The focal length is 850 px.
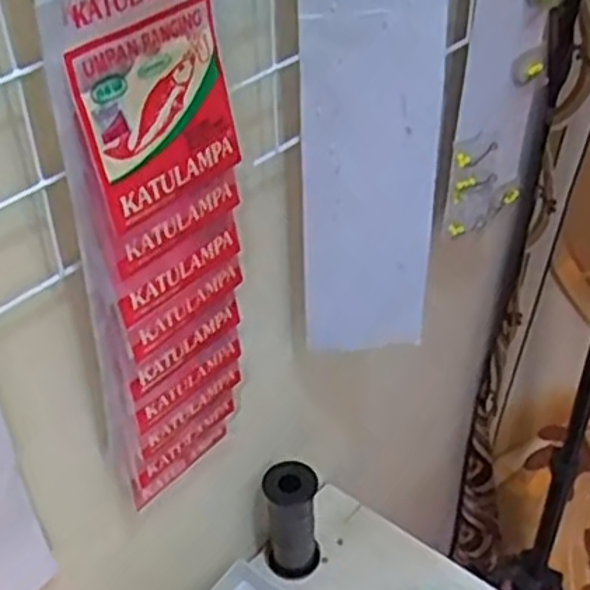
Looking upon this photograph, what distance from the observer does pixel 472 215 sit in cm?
81.8

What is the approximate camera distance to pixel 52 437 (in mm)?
553

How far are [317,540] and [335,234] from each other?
0.353m

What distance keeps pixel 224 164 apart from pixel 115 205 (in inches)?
3.21

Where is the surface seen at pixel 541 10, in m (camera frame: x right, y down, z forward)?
(0.207, -0.238, 0.721)

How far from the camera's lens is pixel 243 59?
554mm

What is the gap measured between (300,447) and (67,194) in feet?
1.349

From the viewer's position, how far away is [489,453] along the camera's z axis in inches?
46.83

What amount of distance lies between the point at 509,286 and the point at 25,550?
0.686 metres

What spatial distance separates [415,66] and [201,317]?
0.716ft

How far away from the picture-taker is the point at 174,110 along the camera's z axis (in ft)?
1.500

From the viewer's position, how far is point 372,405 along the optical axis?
49.85 inches

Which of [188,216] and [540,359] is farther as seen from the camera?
[540,359]

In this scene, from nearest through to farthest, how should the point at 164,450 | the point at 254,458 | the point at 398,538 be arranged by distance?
the point at 164,450, the point at 254,458, the point at 398,538

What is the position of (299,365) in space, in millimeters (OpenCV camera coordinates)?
(4, 61, 741)

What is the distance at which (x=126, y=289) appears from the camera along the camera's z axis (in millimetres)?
479

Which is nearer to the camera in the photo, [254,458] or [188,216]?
[188,216]

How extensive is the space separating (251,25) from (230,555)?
460 mm

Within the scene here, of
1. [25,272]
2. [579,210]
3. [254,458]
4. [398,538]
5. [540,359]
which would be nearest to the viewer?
[25,272]

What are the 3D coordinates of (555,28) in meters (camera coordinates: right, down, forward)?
(0.262, -0.267, 0.863)

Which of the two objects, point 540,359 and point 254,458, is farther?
point 540,359

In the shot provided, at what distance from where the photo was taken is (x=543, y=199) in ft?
3.051

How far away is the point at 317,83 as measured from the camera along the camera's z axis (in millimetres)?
558
